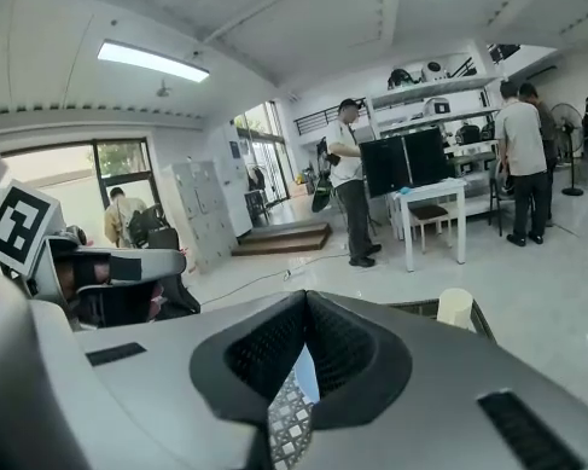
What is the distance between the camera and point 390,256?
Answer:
About 1.9m.
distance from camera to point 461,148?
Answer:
About 1.4m.
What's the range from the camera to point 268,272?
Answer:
About 2.4m.
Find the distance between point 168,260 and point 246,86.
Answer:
About 3.2m.
